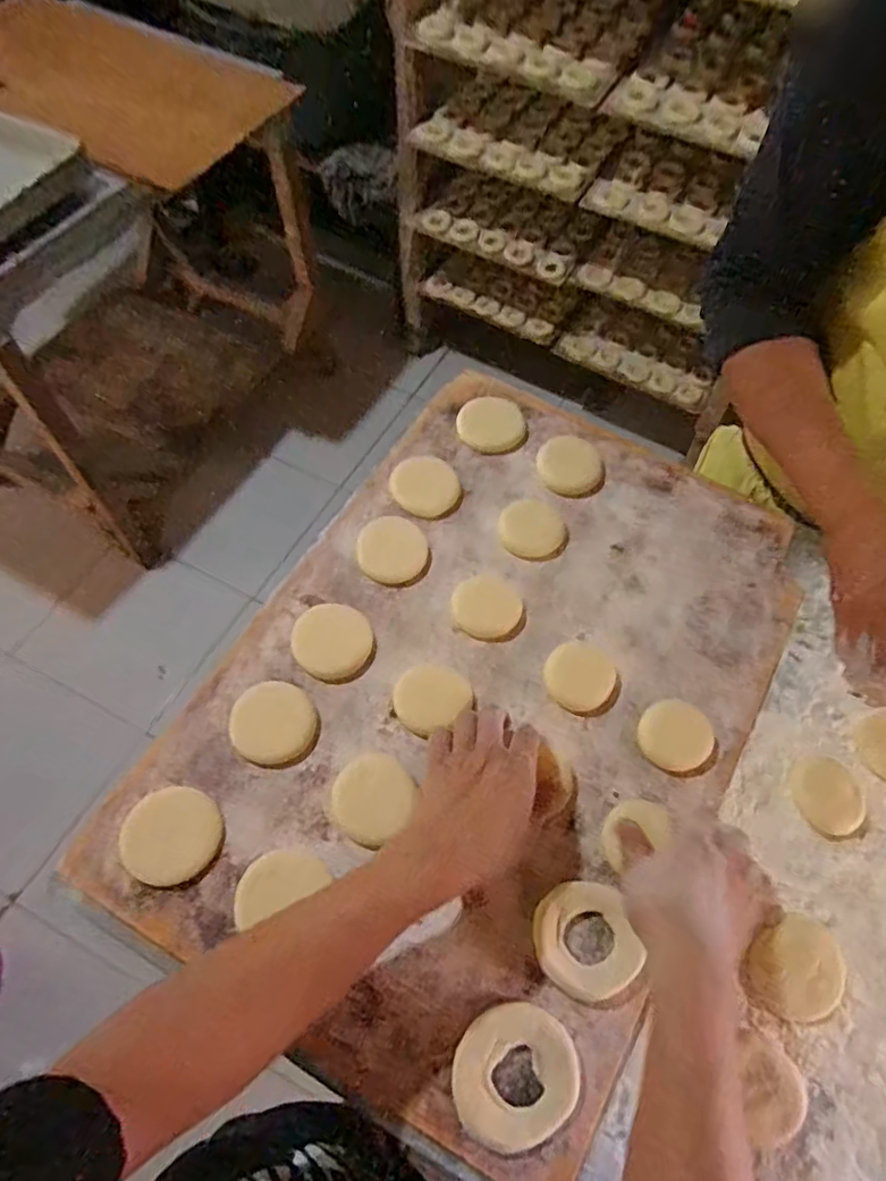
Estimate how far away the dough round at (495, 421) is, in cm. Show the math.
Edge pixels: (455, 425), (527, 425)
Real span ≈ 7.6 cm
Apparent span = 527 − 455 = 72 px
Focal length ≈ 650 px
Depth = focal length × real span / apparent span = 650 × 7.6 / 72 = 68.6 cm
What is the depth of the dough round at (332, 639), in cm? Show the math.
Edge pixels: (289, 644), (375, 644)
Real span ≈ 7.7 cm
Apparent span = 375 − 289 = 86 px
Depth = focal length × real span / apparent span = 650 × 7.7 / 86 = 58.2 cm
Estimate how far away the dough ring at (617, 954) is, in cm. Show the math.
Edge pixels: (588, 881), (588, 1005)
Real span ≈ 9.3 cm
Apparent span = 1005 − 881 = 124 px
Depth = focal length × real span / apparent span = 650 × 9.3 / 124 = 48.8 cm
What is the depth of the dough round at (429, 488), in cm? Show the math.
Edge pixels: (388, 488), (462, 489)
Real span ≈ 7.5 cm
Apparent span = √((462 − 388)² + (489 − 488)²) = 74 px
Depth = focal length × real span / apparent span = 650 × 7.5 / 74 = 65.9 cm
